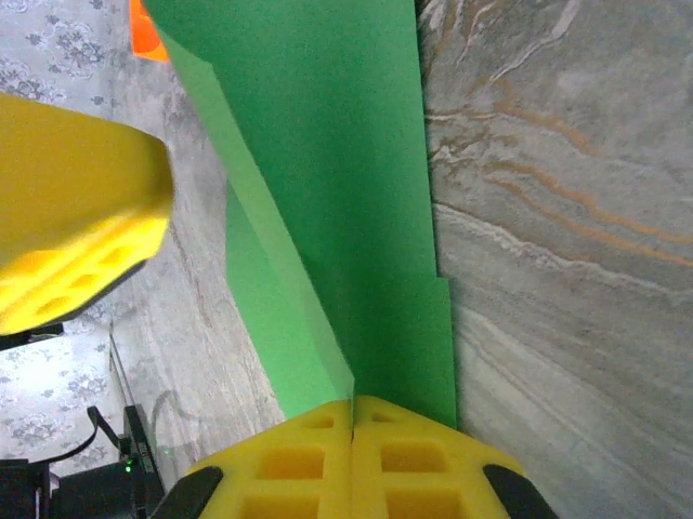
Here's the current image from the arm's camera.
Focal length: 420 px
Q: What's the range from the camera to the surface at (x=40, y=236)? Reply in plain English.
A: The picture puts the surface at (x=40, y=236) at a depth of 7.7 centimetres.
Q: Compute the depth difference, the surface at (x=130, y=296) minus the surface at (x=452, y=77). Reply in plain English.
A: The difference in camera distance, the surface at (x=130, y=296) minus the surface at (x=452, y=77), is 35.7 centimetres.
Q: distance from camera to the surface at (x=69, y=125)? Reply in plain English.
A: From where the picture was taken, the surface at (x=69, y=125) is about 8.1 centimetres away.
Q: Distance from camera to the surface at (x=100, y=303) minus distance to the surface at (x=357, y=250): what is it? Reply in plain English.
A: Along the viewing axis, the surface at (x=100, y=303) lies beyond the surface at (x=357, y=250) by 50.6 centimetres.
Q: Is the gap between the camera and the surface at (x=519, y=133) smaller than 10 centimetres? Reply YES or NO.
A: YES
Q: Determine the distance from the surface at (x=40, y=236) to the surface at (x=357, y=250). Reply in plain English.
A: Measured in 3D, the distance from the surface at (x=40, y=236) to the surface at (x=357, y=250) is 6.3 centimetres.
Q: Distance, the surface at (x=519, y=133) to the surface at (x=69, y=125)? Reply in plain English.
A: The estimated distance from the surface at (x=69, y=125) to the surface at (x=519, y=133) is 8.3 centimetres.
